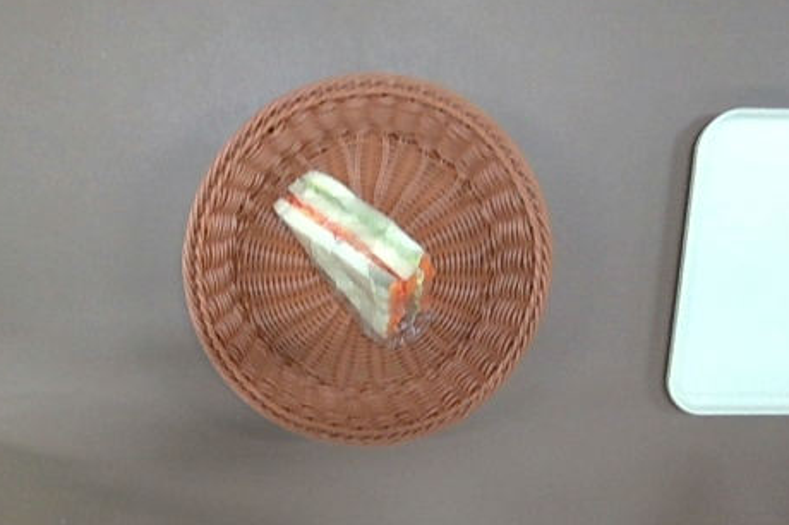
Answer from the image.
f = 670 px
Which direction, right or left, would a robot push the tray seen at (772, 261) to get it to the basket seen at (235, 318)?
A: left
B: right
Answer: A: left
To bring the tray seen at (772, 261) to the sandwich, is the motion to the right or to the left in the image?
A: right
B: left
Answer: B: left
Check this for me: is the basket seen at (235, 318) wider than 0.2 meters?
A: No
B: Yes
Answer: B: Yes
